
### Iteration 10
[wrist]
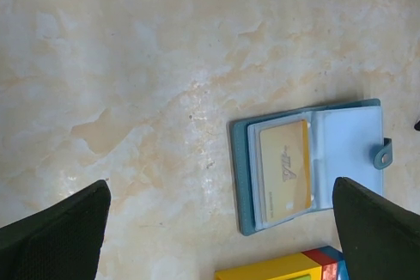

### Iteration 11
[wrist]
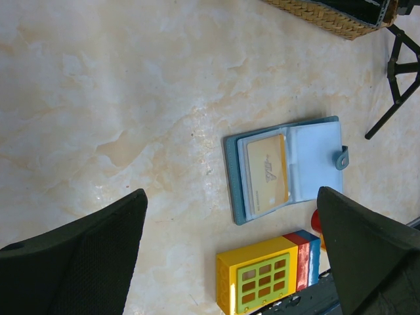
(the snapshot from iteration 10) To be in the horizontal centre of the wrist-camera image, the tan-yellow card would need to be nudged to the left.
